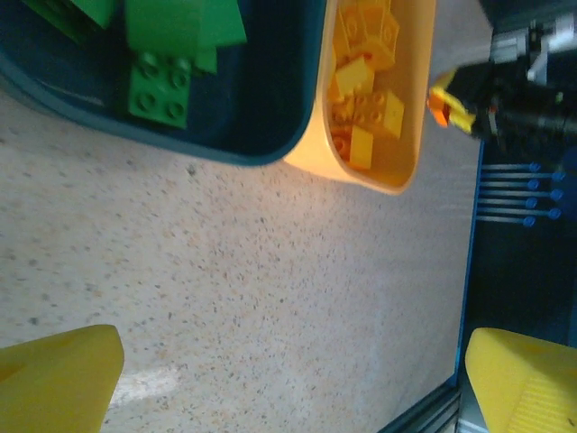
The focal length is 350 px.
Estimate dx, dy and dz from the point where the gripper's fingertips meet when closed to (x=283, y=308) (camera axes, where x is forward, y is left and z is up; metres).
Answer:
(0.209, 0.005, -0.045)

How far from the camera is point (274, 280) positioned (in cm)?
29.1

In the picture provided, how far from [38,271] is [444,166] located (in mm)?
556

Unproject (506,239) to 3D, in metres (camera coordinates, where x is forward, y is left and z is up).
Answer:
(0.710, -0.445, -0.048)

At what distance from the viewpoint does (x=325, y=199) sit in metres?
0.33

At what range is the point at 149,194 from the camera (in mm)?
206

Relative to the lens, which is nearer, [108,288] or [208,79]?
[108,288]

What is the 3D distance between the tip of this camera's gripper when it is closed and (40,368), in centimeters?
5.6

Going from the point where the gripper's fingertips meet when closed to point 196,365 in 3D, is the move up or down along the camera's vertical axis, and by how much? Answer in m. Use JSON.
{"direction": "down", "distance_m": 0.069}

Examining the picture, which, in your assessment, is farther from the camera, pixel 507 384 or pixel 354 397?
pixel 354 397

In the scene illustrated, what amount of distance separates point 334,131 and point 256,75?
0.10m

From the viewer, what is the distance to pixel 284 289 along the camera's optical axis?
0.30 m

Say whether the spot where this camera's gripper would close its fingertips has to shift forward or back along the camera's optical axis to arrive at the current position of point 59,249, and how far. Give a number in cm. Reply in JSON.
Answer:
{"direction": "forward", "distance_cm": 8.1}

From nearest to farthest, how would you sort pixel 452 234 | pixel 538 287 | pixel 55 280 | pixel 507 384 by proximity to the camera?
pixel 507 384
pixel 55 280
pixel 452 234
pixel 538 287

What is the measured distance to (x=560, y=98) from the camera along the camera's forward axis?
34.9 centimetres

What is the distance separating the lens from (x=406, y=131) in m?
0.33

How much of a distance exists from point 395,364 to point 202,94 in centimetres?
43.4

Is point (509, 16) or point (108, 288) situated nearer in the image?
point (108, 288)

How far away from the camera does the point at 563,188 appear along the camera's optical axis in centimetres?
65.8

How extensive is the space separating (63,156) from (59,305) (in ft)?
0.25

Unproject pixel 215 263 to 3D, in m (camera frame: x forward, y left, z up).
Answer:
(0.245, 0.051, -0.033)

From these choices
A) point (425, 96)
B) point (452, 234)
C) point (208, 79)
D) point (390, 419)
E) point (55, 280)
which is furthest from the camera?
point (452, 234)

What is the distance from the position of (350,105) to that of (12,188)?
258mm

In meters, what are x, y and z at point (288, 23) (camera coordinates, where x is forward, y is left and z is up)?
(0.218, 0.000, 0.120)

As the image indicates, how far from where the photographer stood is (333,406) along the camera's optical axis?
0.37m

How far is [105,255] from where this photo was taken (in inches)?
7.51

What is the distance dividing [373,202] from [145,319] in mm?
277
